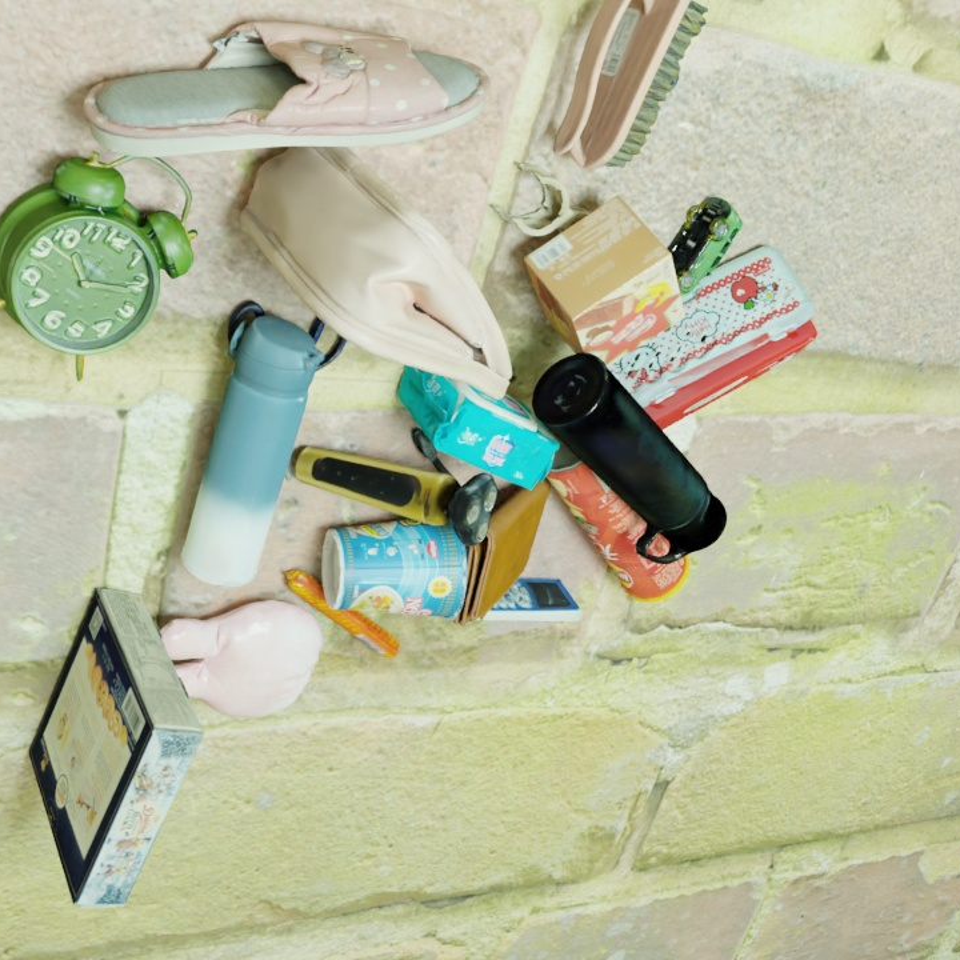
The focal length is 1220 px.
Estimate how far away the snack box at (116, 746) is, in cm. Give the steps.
Edges: (108, 588), (78, 904)
Real size across the line of sight ~ 25.5 cm
Size in the image = sqrt((108 - 78)**2 + (904 - 588)**2) = 317 px
Distance from the camera = focal length * real size / size in the image = 1220 * 25.5 / 317 = 98.1 cm
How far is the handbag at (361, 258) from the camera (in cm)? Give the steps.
Edges: (265, 160), (502, 396)
Real size across the line of sight ~ 24.3 cm
Size in the image = sqrt((502 - 265)**2 + (396 - 160)**2) = 334 px
Distance from the camera = focal length * real size / size in the image = 1220 * 24.3 / 334 = 88.8 cm
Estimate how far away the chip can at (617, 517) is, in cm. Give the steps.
Edges: (548, 472), (673, 593)
Real size across the line of sight ~ 16.3 cm
Size in the image = sqrt((673 - 548)**2 + (593 - 472)**2) = 174 px
Distance from the camera = focal length * real size / size in the image = 1220 * 16.3 / 174 = 114.3 cm
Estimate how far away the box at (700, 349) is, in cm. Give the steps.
Edges: (626, 388), (800, 282)
Real size across the line of sight ~ 18.5 cm
Size in the image = sqrt((800 - 626)**2 + (388 - 282)**2) = 204 px
Distance from the camera = focal length * real size / size in the image = 1220 * 18.5 / 204 = 110.6 cm
